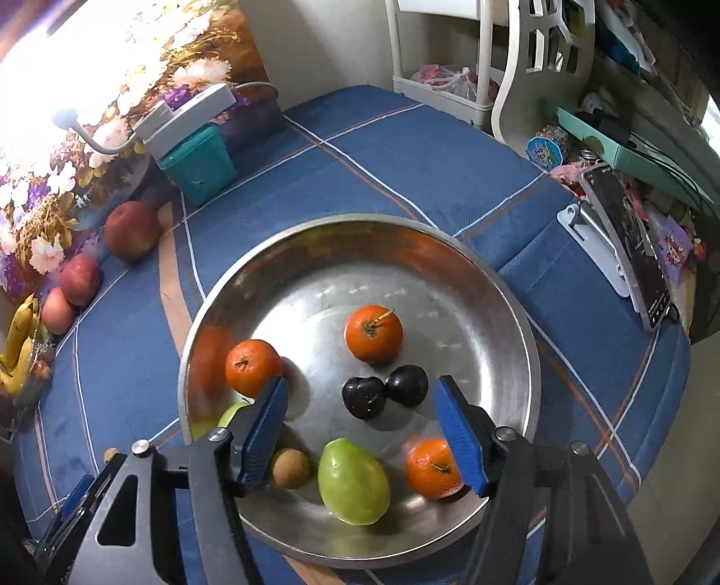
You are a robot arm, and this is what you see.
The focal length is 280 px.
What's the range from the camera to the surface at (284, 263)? 202 millimeters
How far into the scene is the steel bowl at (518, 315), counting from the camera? 148 millimeters
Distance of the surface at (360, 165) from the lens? 272 millimeters
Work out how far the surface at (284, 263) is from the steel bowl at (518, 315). 167 millimeters
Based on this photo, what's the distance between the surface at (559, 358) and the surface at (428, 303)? 111 millimeters
